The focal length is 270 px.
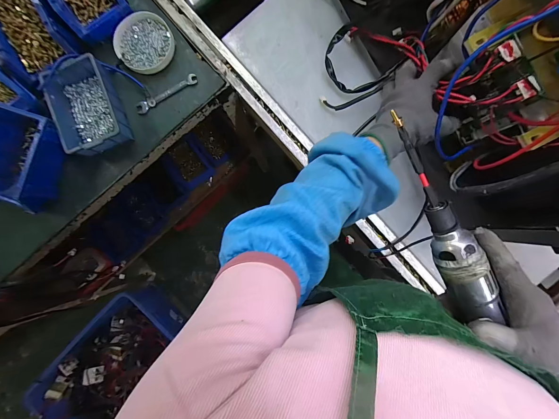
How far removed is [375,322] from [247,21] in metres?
0.551

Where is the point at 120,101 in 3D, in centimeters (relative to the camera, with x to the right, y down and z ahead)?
(-29.2, -19.8, 49.7)

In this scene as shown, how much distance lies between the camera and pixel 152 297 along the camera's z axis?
4.240 ft

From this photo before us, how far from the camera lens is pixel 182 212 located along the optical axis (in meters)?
0.914

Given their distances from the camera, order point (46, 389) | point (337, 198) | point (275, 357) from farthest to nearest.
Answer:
point (46, 389)
point (337, 198)
point (275, 357)

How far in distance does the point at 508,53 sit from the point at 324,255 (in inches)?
11.73

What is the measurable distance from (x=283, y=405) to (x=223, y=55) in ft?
1.817

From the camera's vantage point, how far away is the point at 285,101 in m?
0.508

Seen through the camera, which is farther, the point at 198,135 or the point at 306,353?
the point at 198,135

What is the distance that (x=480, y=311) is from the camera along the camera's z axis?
25.8 centimetres

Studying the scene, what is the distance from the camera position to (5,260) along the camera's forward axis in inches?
20.64

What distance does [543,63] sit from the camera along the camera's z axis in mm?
314

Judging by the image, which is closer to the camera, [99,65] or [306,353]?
[306,353]

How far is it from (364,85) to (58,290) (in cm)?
92.2

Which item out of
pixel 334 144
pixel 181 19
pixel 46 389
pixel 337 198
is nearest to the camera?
pixel 337 198

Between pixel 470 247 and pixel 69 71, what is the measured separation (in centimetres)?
63.8

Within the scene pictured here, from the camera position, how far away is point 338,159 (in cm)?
31.5

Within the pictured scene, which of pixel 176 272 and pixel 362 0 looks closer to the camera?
pixel 362 0

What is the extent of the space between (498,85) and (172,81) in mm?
502

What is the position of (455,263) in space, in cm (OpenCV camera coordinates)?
(16.1, 4.9, 24.8)

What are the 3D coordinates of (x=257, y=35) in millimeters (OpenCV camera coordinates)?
(-41, -327, 508)

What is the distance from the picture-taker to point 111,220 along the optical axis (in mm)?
947

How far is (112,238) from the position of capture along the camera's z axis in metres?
0.931
